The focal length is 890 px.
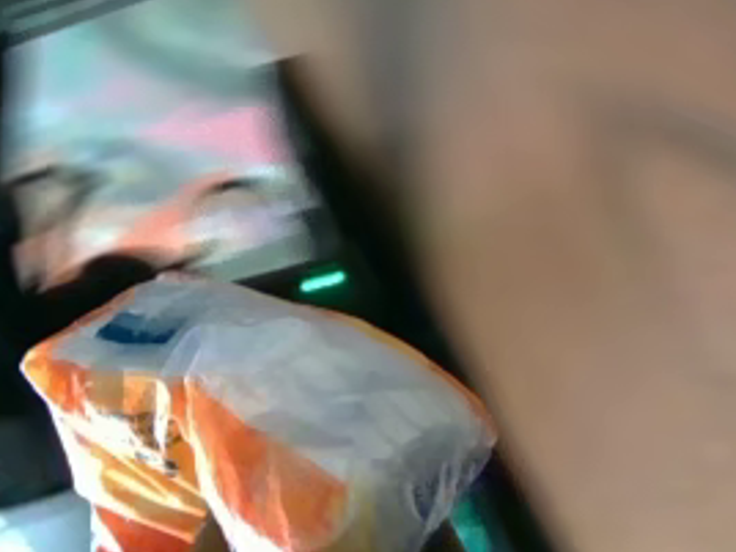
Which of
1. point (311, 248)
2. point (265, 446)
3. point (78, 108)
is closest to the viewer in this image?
point (265, 446)

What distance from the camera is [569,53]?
21.6 centimetres

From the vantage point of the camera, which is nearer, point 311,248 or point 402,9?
point 402,9

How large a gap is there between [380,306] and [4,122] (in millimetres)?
199

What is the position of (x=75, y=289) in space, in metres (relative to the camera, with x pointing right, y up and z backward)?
(-0.124, -0.006, -0.371)

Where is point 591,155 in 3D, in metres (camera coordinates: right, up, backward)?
(0.054, 0.029, -0.219)

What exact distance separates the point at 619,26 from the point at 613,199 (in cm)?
4.2

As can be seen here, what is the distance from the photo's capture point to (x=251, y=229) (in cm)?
50.8

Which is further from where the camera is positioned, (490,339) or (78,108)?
(78,108)

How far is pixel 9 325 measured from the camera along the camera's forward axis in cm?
34.2

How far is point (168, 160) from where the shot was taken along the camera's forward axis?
97.1 centimetres

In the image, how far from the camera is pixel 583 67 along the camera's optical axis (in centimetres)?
21.0

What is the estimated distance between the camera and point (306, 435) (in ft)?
0.267

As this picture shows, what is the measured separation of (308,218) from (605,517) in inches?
10.15

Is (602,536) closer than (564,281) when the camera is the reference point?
No

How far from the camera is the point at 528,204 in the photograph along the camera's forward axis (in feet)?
0.866

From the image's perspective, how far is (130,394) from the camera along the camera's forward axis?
0.326ft

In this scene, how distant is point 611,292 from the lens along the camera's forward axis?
22.8 cm

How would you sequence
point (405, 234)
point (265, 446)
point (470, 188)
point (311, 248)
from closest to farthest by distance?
point (265, 446), point (470, 188), point (405, 234), point (311, 248)

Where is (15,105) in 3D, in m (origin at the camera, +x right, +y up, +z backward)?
(-0.120, 0.058, -0.293)

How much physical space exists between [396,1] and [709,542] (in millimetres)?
213

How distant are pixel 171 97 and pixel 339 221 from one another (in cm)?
52.5

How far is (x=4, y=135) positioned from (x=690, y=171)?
202 mm
